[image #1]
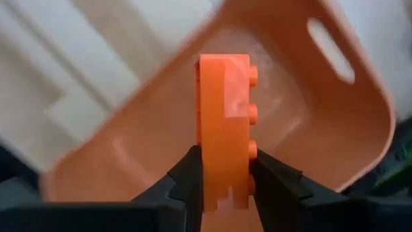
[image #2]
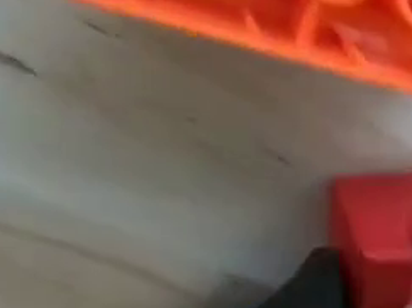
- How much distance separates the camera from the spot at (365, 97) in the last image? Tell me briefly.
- Approximately 10.8 cm.
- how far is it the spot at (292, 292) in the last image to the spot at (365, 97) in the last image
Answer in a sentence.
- That's roughly 4.5 cm.
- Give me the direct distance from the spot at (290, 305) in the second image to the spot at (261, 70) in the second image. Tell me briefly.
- Straight line: 4.7 cm.
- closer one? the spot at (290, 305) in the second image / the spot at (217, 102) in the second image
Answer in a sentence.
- The spot at (290, 305) in the second image is closer.
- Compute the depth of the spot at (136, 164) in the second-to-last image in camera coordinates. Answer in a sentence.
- It's about 22.1 cm away.
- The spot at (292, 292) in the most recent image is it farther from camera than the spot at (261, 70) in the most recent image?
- no
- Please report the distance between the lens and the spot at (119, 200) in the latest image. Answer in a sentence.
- I'd estimate 11.8 cm.
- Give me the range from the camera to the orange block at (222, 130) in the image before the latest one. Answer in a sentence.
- I'd estimate 9.0 cm.
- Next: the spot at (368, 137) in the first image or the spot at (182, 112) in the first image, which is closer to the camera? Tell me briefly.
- the spot at (368, 137) in the first image
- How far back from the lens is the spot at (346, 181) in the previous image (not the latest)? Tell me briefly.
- Depth: 15.5 cm.
